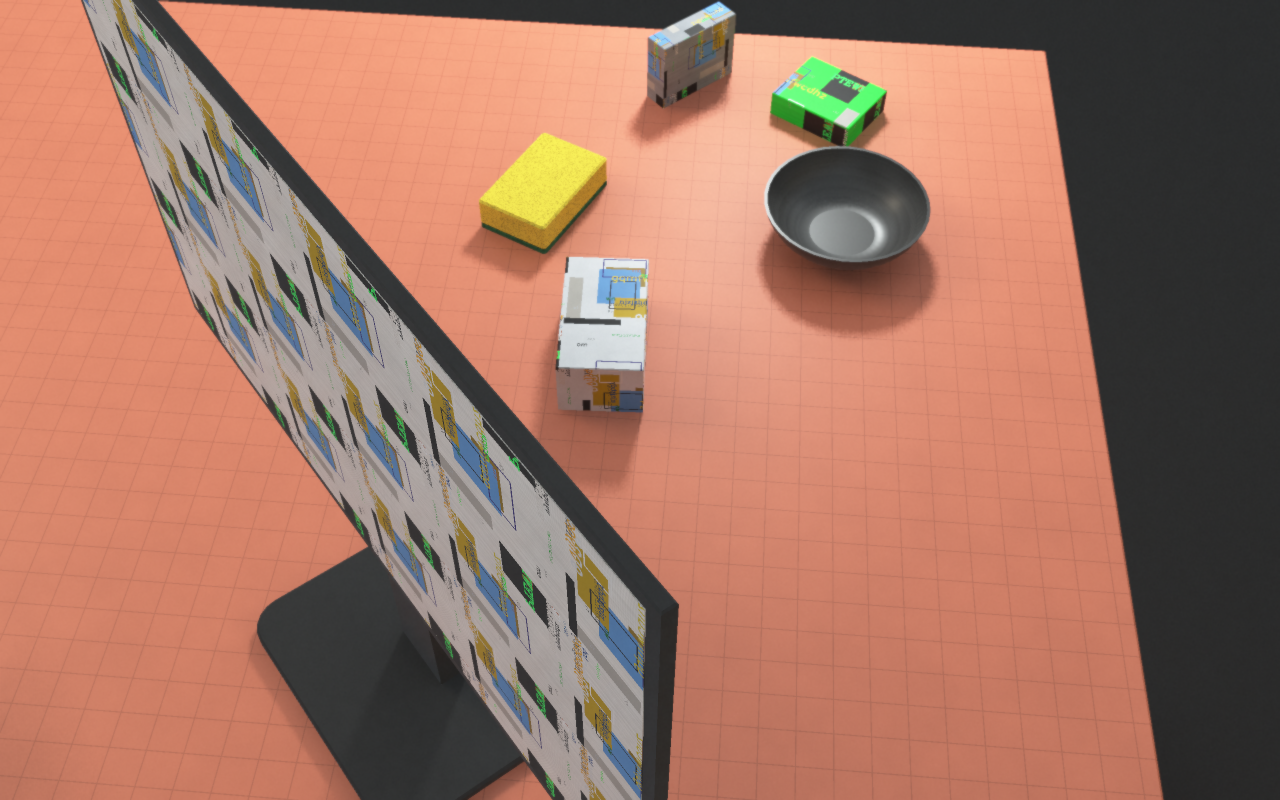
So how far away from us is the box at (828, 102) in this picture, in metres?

about 1.393 m

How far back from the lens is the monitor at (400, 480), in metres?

about 0.740 m

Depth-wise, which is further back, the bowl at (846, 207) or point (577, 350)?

the bowl at (846, 207)

